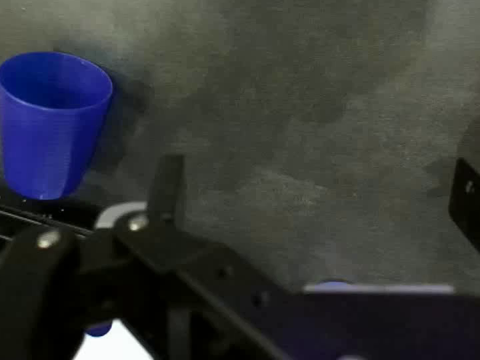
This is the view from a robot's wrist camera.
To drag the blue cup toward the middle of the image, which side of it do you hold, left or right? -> Right
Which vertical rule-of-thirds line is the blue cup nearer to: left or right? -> Left
